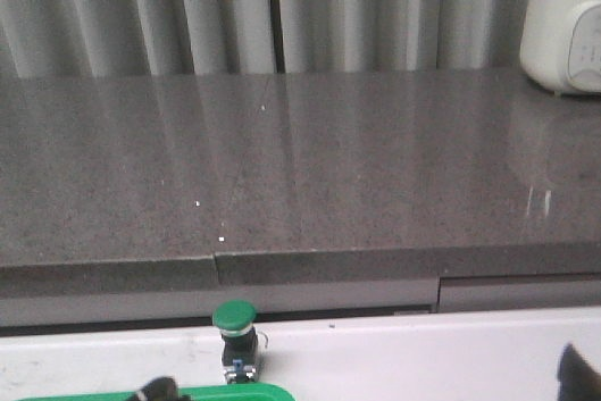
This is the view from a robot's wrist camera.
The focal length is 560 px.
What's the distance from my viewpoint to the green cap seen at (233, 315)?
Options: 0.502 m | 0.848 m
0.502 m
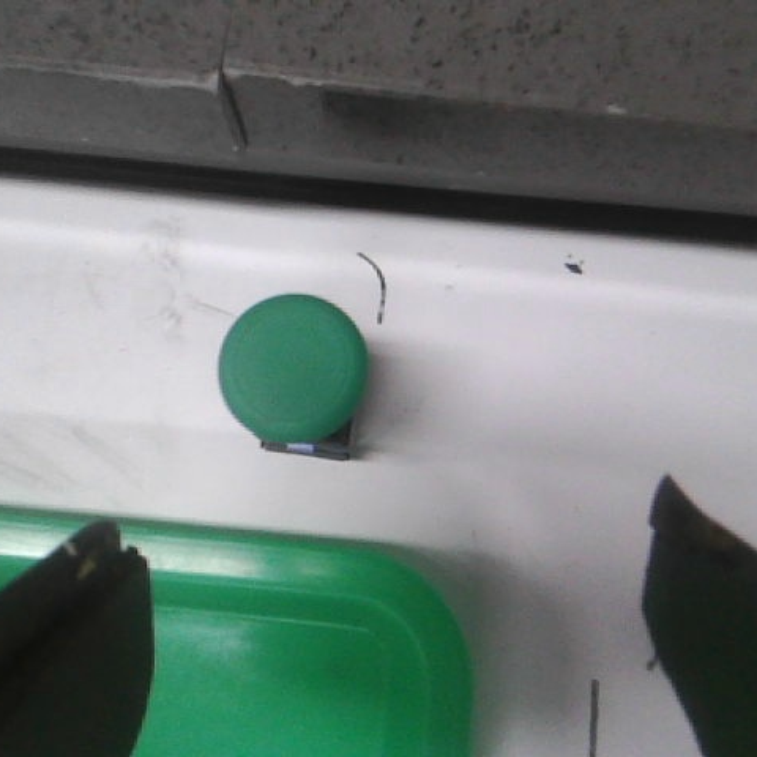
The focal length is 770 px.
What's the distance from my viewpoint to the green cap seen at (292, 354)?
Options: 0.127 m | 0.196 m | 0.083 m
0.196 m
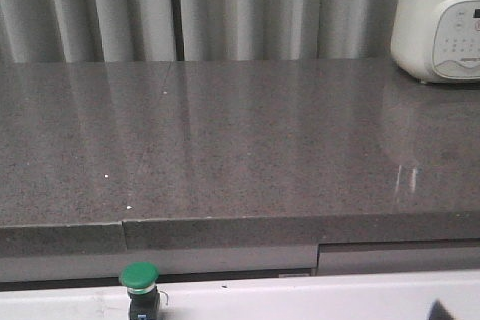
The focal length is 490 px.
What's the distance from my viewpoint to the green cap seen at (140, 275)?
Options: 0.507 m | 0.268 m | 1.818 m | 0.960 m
0.507 m
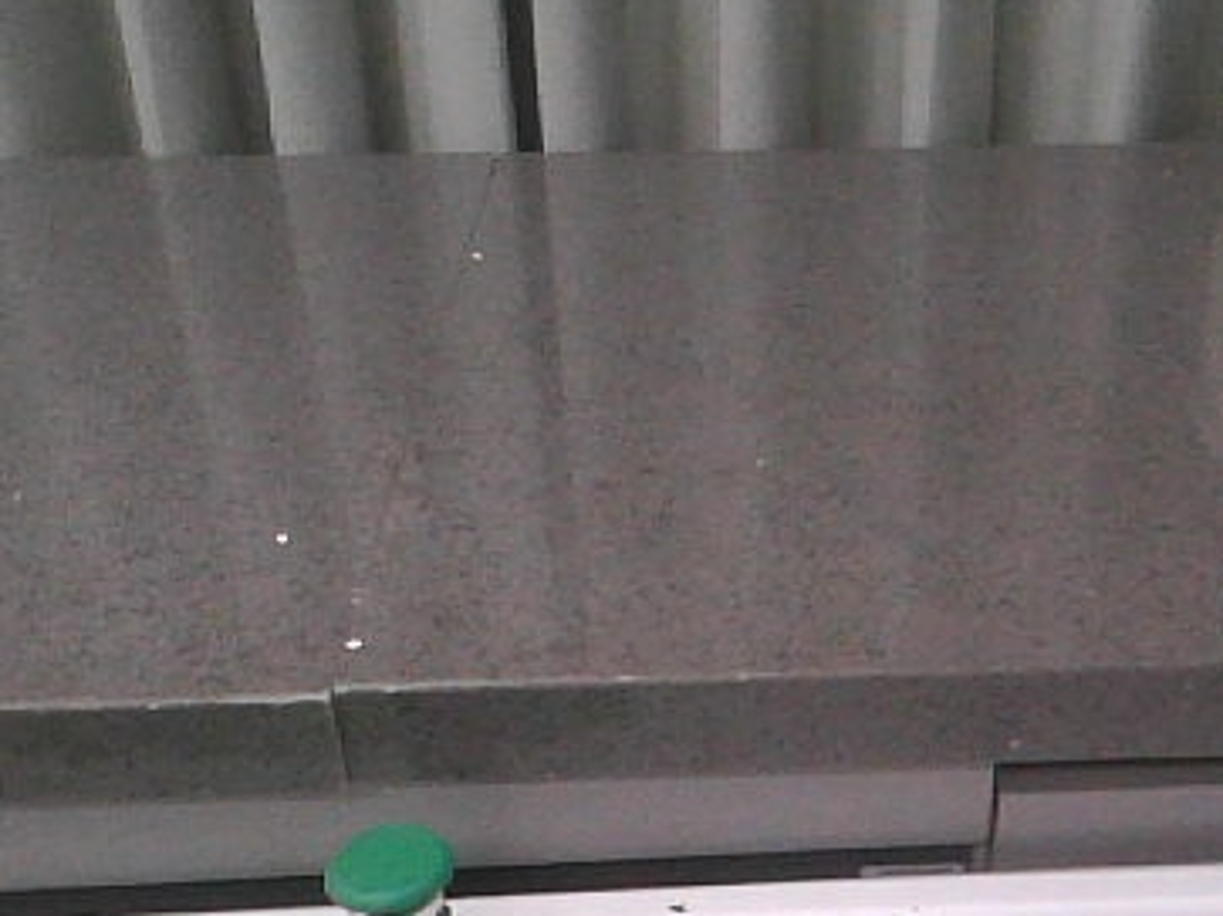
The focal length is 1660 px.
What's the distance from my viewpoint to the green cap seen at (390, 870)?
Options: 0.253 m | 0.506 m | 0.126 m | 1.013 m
0.506 m
